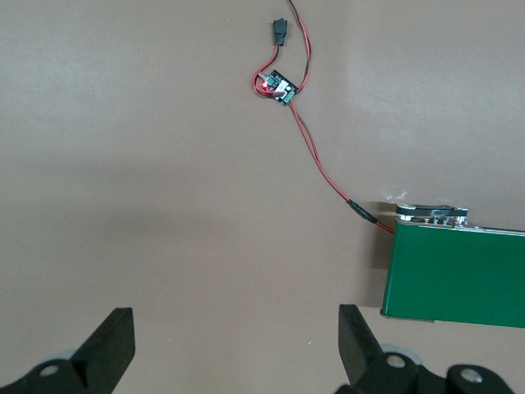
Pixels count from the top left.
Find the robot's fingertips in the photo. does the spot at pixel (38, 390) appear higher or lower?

The spot at pixel (38, 390) is lower in the photo.

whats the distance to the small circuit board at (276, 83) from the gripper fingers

Estimated at 44 centimetres.

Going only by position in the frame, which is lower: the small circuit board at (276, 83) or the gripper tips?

In the frame, the gripper tips appear lower than the small circuit board at (276, 83).

